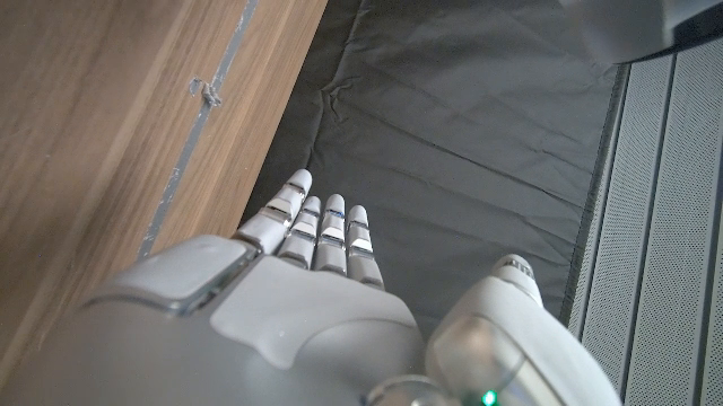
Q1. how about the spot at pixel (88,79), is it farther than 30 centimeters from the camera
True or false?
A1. false

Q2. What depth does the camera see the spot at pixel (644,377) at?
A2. roughly 99.2 centimeters

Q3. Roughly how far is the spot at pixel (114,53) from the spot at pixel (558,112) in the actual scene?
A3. roughly 87.8 centimeters

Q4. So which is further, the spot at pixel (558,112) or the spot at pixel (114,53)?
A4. the spot at pixel (558,112)

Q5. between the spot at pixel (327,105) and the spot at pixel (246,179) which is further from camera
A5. the spot at pixel (327,105)

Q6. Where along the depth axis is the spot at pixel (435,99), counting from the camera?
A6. roughly 61.2 centimeters

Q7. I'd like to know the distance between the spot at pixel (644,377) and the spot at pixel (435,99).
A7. roughly 132.0 centimeters

